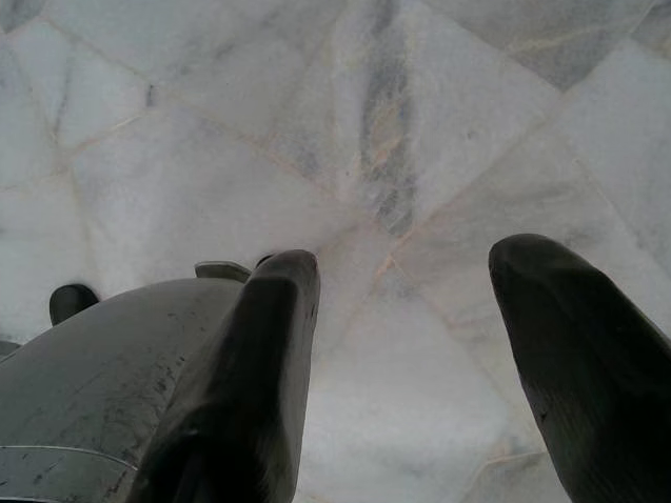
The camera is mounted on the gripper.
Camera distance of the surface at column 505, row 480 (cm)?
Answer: Approximately 64.7 cm.
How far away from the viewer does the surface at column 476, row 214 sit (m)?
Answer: Approximately 0.622 m.
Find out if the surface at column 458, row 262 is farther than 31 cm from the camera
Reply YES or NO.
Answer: YES.
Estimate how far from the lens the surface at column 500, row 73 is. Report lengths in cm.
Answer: Approximately 61.5 cm.
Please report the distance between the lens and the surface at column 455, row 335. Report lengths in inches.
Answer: Approximately 24.8 in.
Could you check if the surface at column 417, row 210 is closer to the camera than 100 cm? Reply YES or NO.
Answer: YES.
